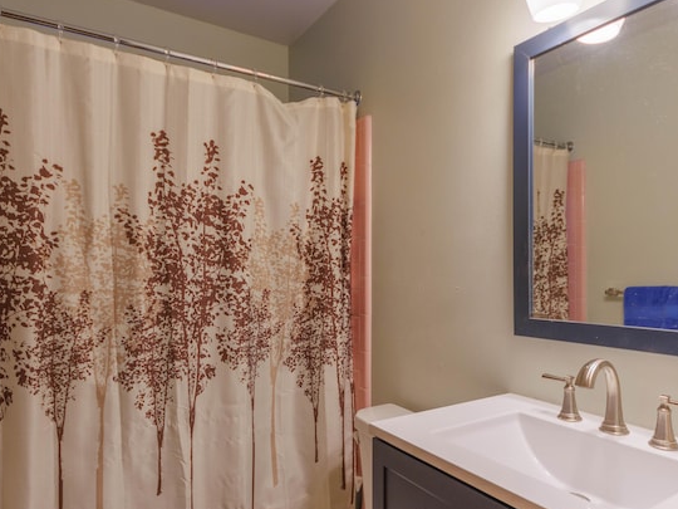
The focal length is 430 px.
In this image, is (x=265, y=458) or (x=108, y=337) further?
(x=265, y=458)

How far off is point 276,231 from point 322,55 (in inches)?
40.3

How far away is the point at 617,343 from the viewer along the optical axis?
98 centimetres

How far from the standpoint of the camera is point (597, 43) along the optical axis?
1.05 metres

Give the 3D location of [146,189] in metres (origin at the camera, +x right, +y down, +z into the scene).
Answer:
(-0.61, -0.21, 1.34)

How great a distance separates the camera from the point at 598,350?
40.4 inches

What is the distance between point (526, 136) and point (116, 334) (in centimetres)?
134

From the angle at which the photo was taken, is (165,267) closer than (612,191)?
No

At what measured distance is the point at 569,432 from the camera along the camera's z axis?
3.15ft

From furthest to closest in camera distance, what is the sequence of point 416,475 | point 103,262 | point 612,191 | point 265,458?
point 265,458
point 103,262
point 612,191
point 416,475

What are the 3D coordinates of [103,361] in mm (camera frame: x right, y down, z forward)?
(-719, 326, 1284)

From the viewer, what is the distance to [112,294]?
1.30 m

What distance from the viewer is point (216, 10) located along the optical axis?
2029 millimetres

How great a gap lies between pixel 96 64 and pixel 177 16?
3.27ft

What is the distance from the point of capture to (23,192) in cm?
117

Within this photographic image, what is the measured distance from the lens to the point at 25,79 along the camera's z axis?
45.6 inches

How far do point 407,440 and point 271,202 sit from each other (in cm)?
99

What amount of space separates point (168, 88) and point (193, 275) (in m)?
0.62

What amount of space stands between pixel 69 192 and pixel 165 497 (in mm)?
1004

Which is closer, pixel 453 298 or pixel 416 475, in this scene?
pixel 416 475

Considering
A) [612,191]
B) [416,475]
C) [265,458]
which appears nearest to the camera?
[416,475]

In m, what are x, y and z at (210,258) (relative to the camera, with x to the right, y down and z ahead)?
(-0.44, 0.01, 1.45)

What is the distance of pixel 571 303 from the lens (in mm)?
1091
